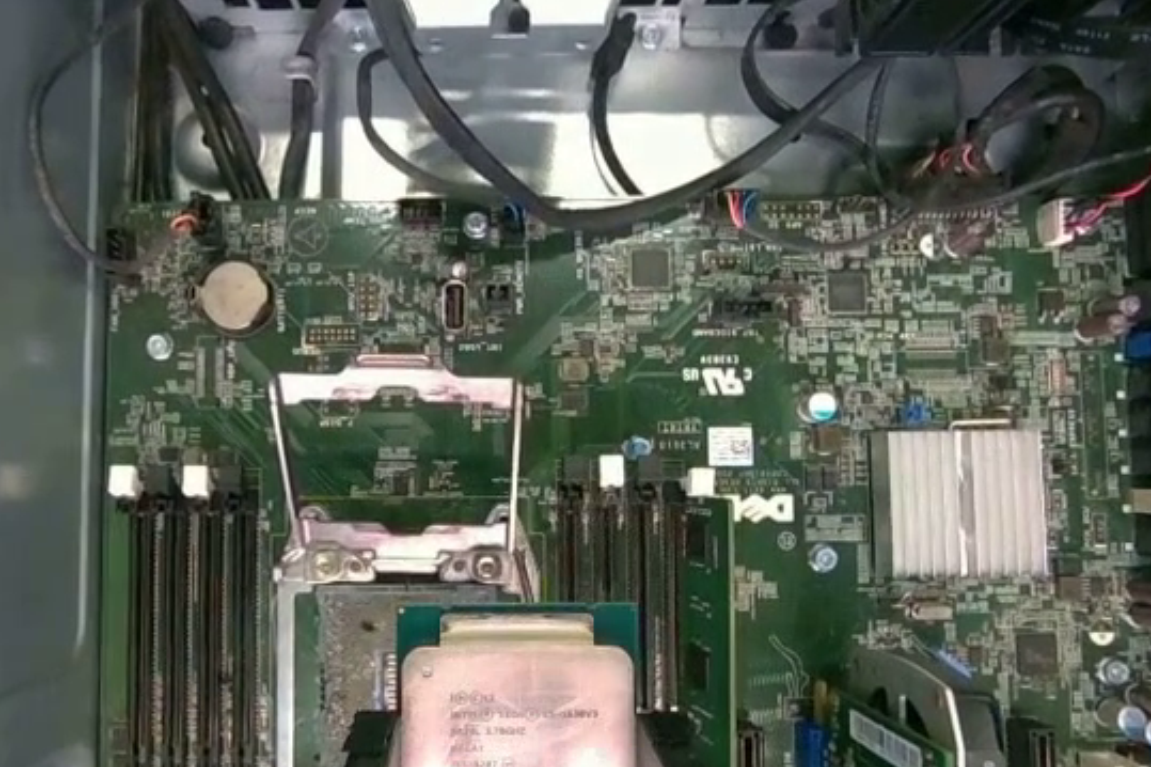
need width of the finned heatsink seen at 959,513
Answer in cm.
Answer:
4.6 cm
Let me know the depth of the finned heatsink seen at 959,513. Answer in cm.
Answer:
23.5 cm
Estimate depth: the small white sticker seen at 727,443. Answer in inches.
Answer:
9.8 in
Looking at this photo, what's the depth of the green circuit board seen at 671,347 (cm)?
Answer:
25.0 cm
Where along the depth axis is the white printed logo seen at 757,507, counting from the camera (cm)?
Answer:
24.6 cm
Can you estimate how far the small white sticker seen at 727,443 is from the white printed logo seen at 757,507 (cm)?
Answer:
2.0 cm
